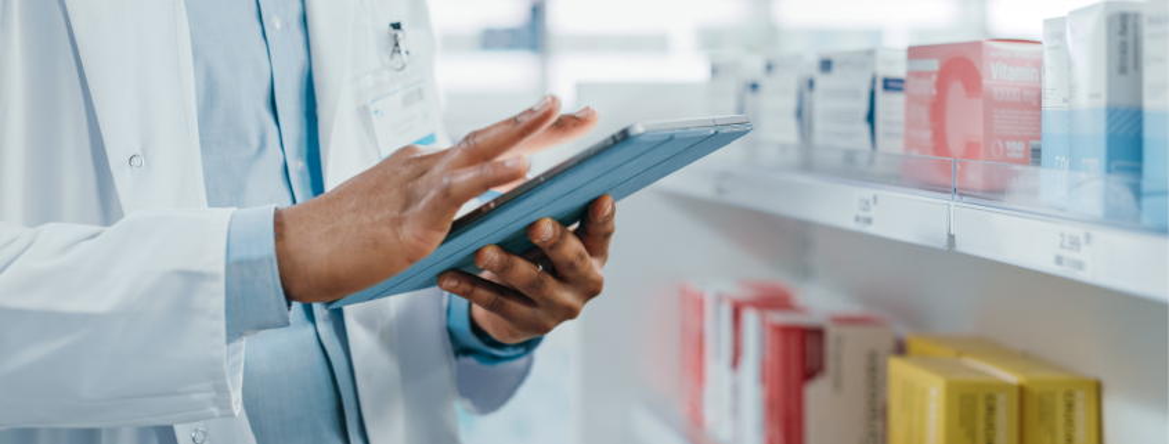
| the red box at (973,105) est. width | 10.7 cm |
| longest side of the white box at (1054,112) | 10.9 cm |
| the tablet computer longest visible dimension | 24.7 cm |
